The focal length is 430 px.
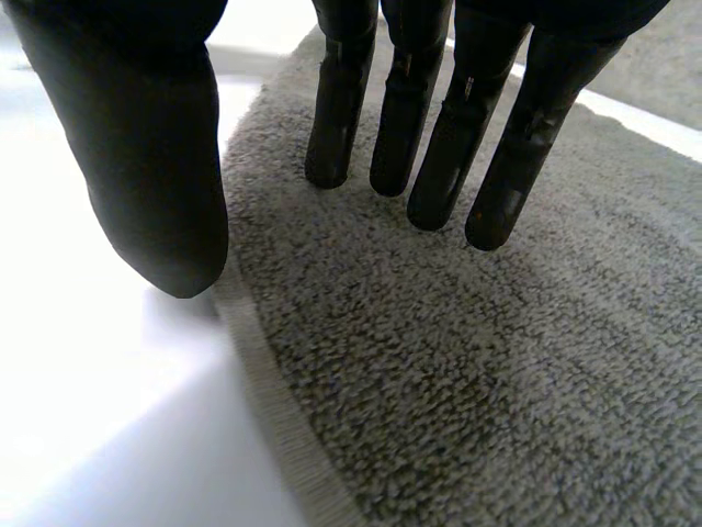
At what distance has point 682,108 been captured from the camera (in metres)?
0.580

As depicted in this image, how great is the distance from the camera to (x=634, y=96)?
60.8 centimetres

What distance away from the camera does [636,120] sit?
1.856 ft

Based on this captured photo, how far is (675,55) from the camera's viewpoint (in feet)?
1.862
